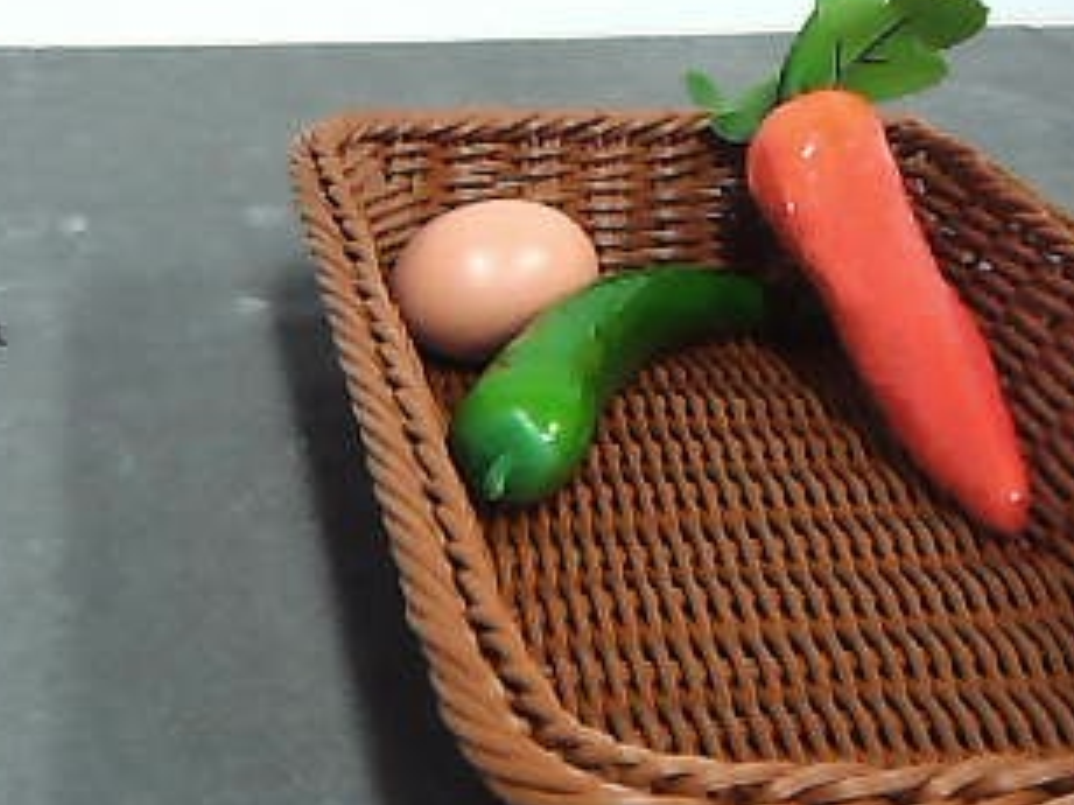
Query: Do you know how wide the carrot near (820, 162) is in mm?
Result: 30 mm
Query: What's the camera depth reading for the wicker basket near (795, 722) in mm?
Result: 318 mm
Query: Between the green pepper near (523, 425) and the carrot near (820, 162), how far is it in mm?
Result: 132 mm
